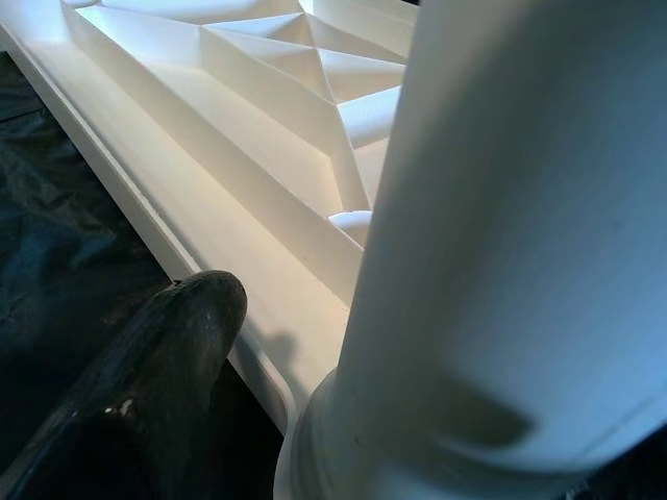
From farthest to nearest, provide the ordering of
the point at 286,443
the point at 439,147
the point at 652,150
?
the point at 286,443
the point at 439,147
the point at 652,150

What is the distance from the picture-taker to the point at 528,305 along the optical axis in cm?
5.5

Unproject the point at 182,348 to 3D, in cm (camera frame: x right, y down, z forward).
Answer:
(-2.6, 1.7, 7.0)

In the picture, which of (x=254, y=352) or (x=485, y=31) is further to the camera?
(x=254, y=352)

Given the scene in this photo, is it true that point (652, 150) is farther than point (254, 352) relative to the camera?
No

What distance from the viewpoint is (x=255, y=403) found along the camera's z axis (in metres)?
0.114

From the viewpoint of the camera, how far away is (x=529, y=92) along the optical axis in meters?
0.056

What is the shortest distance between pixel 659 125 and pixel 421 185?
0.114ft

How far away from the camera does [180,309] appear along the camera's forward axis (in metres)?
0.075

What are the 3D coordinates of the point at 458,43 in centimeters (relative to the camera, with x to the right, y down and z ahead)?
(2.0, -3.3, 6.7)

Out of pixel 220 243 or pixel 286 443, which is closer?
pixel 286 443

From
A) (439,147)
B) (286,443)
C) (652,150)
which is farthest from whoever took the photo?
(286,443)

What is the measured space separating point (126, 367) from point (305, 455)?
0.045 meters

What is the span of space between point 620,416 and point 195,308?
0.071 metres

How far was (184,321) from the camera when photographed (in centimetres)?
7.3

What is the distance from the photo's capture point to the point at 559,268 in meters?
0.052

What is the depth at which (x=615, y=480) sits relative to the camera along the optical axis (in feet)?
0.203

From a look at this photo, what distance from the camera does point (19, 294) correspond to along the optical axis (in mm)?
137

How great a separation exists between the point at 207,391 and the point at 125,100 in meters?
0.177

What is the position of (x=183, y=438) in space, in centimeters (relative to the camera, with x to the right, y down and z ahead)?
(-2.5, 3.2, 6.8)

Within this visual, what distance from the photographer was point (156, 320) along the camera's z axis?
0.228ft

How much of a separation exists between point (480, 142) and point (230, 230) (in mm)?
109
